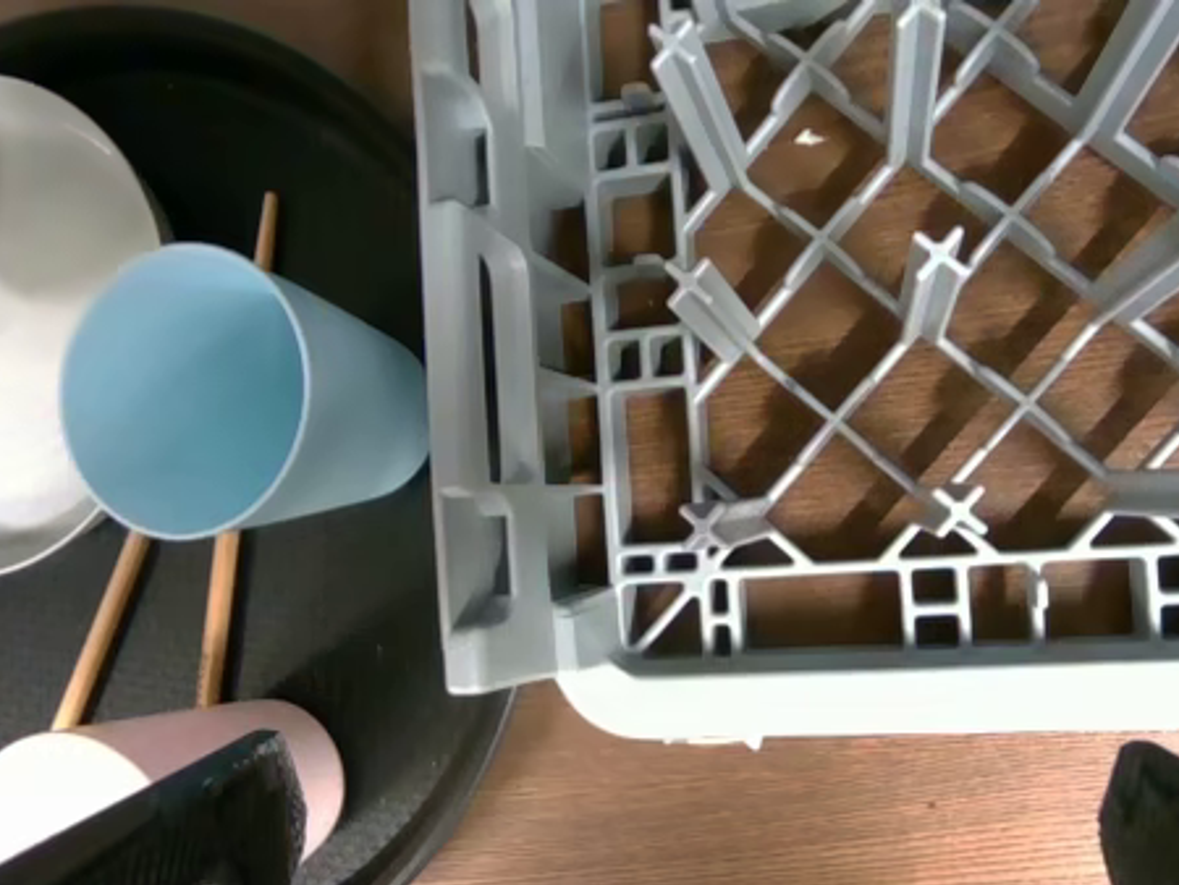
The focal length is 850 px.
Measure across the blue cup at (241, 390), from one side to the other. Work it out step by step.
Actual size ≈ 7.2 cm
Edge pixels: (212, 247), (268, 524)
Size in the image = √((268 − 212)² + (524 − 247)²) = 283 px
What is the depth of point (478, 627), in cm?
19.1
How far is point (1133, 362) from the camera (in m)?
0.26
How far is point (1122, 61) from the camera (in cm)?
20.1
